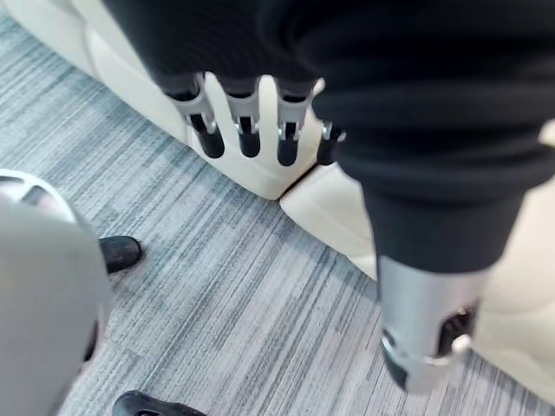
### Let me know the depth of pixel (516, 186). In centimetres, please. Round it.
6

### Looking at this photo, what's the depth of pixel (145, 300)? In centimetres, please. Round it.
51

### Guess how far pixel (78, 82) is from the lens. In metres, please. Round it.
0.55

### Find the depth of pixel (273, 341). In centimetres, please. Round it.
57

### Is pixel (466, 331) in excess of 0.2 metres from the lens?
no

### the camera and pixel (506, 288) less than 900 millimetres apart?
yes

